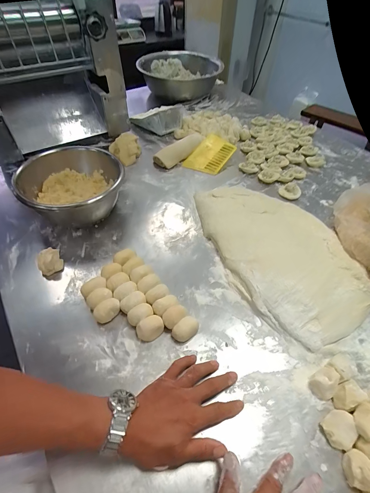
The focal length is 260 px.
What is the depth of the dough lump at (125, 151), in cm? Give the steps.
Edges: (116, 138), (138, 158)
Physical size: about 9.7 cm
Size in the image = sqrt((138 - 116)^2 + (158 - 138)^2) = 30 px
Distance from the camera = focal length * physical size / size in the image = 260 * 9.7 / 30 = 84.1 cm
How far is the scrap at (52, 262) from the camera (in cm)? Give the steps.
Edges: (44, 249), (55, 274)
Physical size: about 5.8 cm
Size in the image = sqrt((55 - 44)^2 + (274 - 249)^2) = 27 px
Distance from the camera = focal length * physical size / size in the image = 260 * 5.8 / 27 = 55.9 cm
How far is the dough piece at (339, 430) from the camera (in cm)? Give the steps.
Edges: (331, 411), (350, 448)
Physical size: about 6.2 cm
Size in the image = sqrt((350 - 331)^2 + (448 - 411)^2) = 42 px
Distance from the camera = focal length * physical size / size in the image = 260 * 6.2 / 42 = 38.4 cm
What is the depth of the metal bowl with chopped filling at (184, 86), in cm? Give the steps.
Edges: (135, 65), (224, 66)
Physical size: about 42.5 cm
Size in the image = sqrt((224 - 135)^2 + (66 - 65)^2) = 89 px
Distance from the camera = focal length * physical size / size in the image = 260 * 42.5 / 89 = 124.2 cm
